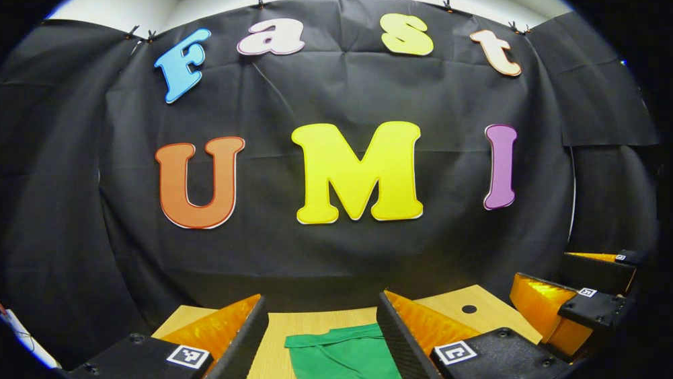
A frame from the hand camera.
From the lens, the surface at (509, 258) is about 480 mm away.
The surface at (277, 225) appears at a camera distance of 420 mm.
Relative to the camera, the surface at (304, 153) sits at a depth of 409 mm.
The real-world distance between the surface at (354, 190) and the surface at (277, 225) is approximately 176 mm.
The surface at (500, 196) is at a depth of 465 mm.
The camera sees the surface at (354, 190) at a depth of 428 mm.
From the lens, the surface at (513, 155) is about 458 mm away.
